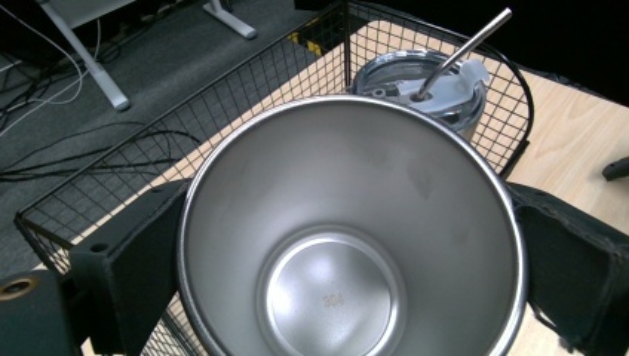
The camera is separated from the lidded steel tumbler at x=436, y=92 by 8.4in.
The distance from the camera to the metal straw at x=468, y=48 is 7.5in.
Looking through the camera, the empty cup at x=349, y=238 is about 4.8in away.
The direct distance between the metal straw at x=468, y=48 and the empty cup at x=349, y=238 works out to 5.7in.
The camera's distance to the spot at x=18, y=49 is greater than its distance to the spot at x=328, y=235 by 55.5in.
The Euclidean distance from the spot at x=468, y=282 to the lidded steel tumbler at x=436, y=92 measures 6.2in.
The z-distance from the camera to the spot at x=468, y=282 is 3.5in.
